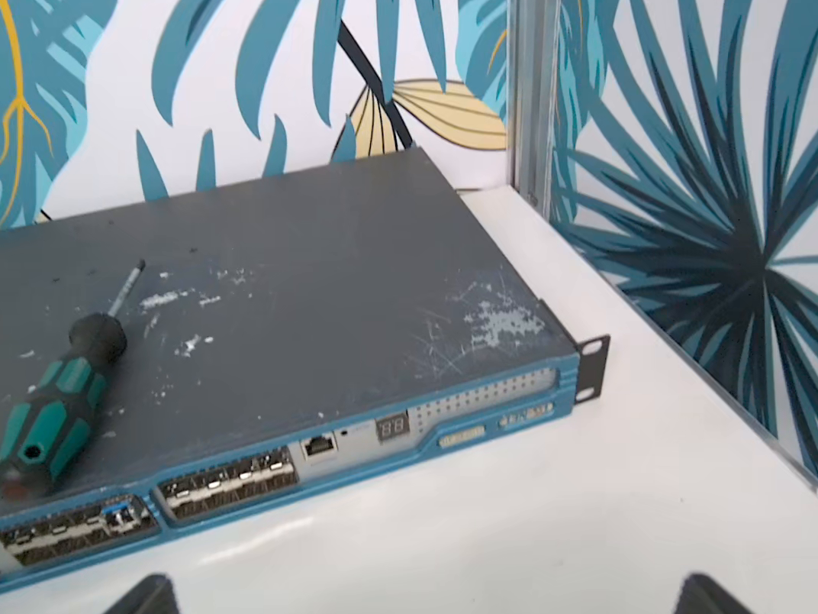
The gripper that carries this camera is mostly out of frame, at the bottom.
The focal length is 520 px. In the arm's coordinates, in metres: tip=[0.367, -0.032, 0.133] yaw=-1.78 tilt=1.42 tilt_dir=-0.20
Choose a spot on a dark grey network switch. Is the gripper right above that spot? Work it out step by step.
Dark grey network switch: pixel (297, 300)
Spot straight below the gripper: below the picture
Offset right in the picture ≈ -0.085 m
Offset up in the picture ≈ 0.208 m
Picture right, in the arm's axes = (cos(yaw), sin(yaw)) = (cos(-1.78), sin(-1.78)) = (-0.208, -0.978)
Picture up, in the arm's axes = (-sin(yaw), cos(yaw)) = (0.978, -0.208)
Move = offset right × picture right + offset up × picture up = -0.085 × (-0.208, -0.978) + 0.208 × (0.978, -0.208) = (0.221, 0.040) m
Target = tip + move = (0.367, -0.032) + (0.221, 0.040) = (0.588, 0.008) m
Length of the move = √(0.221² + 0.040²) = 0.225 m
Lined up (within 0.02 m)? 0.225 ≥ 0.02, so no
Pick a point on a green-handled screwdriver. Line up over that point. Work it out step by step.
Green-handled screwdriver: pixel (66, 395)
Spot straight below the gripper: below the picture
Offset right in the picture ≈ -0.165 m
Offset up in the picture ≈ 0.115 m
Picture right, in the arm's axes = (cos(yaw), sin(yaw)) = (cos(-1.78), sin(-1.78)) = (-0.208, -0.978)
Picture up, in the arm's axes = (-sin(yaw), cos(yaw)) = (0.978, -0.208)
Move = offset right × picture right + offset up × picture up = -0.165 × (-0.208, -0.978) + 0.115 × (0.978, -0.208) = (0.147, 0.137) m
Target = tip + move = (0.367, -0.032) + (0.147, 0.137) = (0.514, 0.105) m
Length of the move = √(0.147² + 0.137²) = 0.201 m
Lined up to begin with (within 0.02 m)? 0.201 ≥ 0.02, so no
